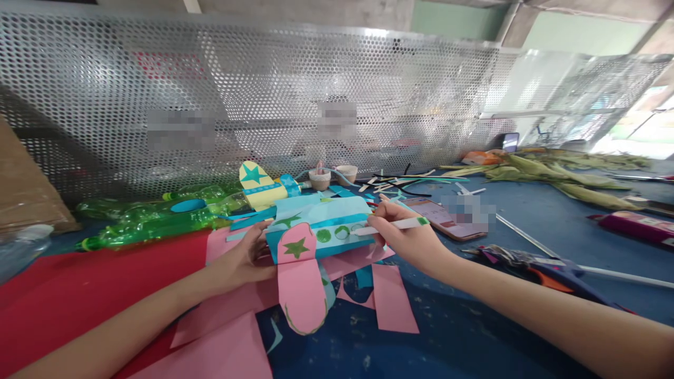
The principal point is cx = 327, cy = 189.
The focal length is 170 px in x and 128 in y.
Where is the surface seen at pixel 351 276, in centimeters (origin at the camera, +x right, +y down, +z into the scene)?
(3.4, 16.4, 23.5)

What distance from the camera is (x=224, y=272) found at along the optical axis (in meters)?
0.19

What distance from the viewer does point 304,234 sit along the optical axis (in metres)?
0.21

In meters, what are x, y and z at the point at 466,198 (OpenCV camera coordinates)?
(0.328, 0.027, 0.393)

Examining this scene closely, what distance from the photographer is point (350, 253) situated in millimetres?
273

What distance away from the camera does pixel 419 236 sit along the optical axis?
18.3cm

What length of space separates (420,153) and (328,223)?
0.63 m

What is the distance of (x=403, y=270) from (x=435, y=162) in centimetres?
65.4

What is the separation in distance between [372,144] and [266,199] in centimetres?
58.4

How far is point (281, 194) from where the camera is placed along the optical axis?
0.44m

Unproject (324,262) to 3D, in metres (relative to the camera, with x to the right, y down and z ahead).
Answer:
(-0.004, 0.150, 0.258)

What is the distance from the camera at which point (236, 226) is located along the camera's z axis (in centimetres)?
35.4

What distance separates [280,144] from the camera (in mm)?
1041

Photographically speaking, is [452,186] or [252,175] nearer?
[252,175]

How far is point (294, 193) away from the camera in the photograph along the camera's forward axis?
456mm

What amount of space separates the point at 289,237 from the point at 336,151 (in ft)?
2.38

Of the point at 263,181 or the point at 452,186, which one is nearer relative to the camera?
the point at 263,181

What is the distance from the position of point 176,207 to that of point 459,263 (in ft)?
1.60

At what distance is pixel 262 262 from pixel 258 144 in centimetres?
106.0

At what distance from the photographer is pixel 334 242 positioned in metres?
0.24
